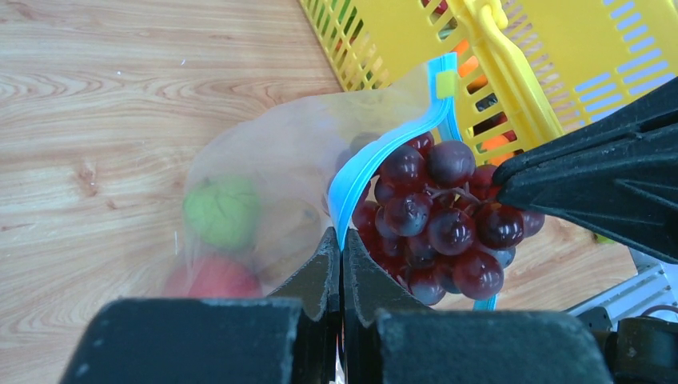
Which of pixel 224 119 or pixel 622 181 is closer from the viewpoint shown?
pixel 622 181

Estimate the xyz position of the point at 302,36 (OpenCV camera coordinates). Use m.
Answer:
(-0.056, -0.209, 0.452)

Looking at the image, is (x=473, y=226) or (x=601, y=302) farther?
(x=601, y=302)

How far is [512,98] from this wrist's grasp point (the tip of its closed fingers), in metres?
0.163

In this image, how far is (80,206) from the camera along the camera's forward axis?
0.308m

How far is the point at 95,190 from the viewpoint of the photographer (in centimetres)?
31.7

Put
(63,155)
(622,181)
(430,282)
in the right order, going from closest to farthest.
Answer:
(622,181), (430,282), (63,155)

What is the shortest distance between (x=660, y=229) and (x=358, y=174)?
0.121 meters

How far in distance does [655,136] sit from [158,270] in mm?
357

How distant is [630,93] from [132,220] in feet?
1.876

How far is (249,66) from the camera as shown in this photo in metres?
0.411

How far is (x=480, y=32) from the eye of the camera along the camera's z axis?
0.228m

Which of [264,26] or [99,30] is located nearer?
[99,30]

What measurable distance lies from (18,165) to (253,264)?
220 millimetres

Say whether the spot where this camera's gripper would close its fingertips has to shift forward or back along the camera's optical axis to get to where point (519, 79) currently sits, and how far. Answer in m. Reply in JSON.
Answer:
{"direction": "forward", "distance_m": 0.069}

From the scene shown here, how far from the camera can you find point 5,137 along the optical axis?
0.300m

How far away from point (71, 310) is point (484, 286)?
329 mm

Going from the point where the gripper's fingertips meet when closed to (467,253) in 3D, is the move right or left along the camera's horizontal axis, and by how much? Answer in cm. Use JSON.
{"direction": "right", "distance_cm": 5.2}

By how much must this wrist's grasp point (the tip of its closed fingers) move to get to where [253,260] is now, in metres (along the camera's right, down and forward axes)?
(-0.086, 0.045, 0.180)

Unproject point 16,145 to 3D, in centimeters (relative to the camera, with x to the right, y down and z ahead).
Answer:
(-29.0, -4.4, 30.1)

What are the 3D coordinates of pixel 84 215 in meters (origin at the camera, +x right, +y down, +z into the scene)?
(-0.236, 0.018, 0.308)

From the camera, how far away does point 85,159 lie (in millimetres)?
320

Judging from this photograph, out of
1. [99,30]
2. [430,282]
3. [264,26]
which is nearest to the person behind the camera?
[430,282]

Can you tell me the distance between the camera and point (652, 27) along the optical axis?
1.247 feet

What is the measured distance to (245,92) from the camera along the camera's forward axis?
1.311 feet

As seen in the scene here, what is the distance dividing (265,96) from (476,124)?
9.72 inches

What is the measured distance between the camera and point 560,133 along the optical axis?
214mm
